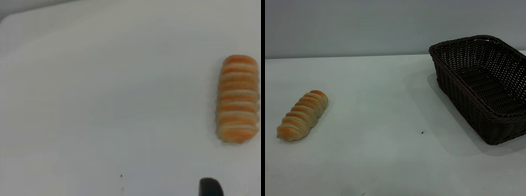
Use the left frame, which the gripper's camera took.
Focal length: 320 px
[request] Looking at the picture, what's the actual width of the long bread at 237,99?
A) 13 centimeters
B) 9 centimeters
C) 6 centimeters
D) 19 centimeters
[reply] C
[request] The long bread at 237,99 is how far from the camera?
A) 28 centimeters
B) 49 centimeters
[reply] B
